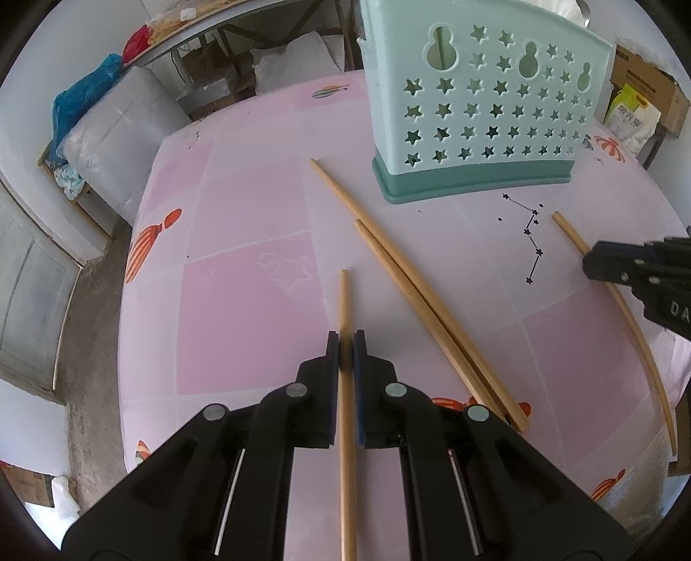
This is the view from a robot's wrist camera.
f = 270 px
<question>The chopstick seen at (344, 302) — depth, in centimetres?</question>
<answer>The estimated depth of the chopstick seen at (344, 302) from the camera is 13.9cm.</answer>
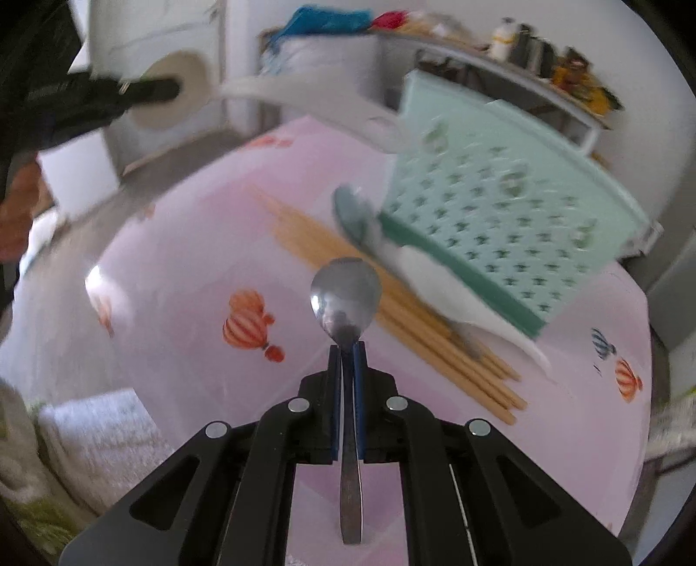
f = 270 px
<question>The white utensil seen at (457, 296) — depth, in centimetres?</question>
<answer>The estimated depth of the white utensil seen at (457, 296) from the camera is 20.0cm.</answer>
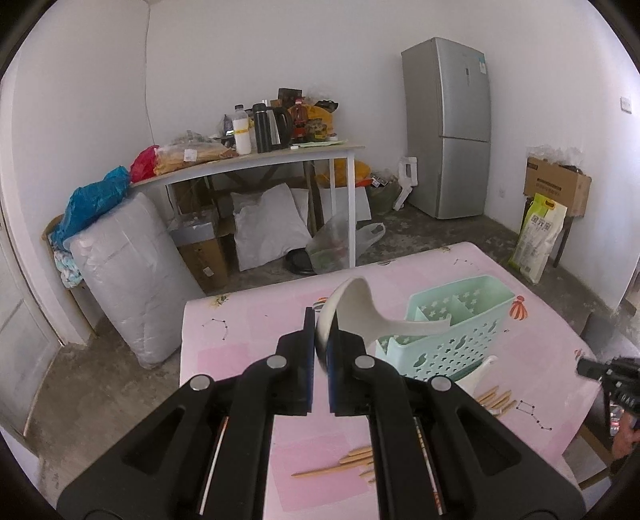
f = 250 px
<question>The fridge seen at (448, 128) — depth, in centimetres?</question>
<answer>The estimated depth of the fridge seen at (448, 128) from the camera is 152.5cm.</answer>
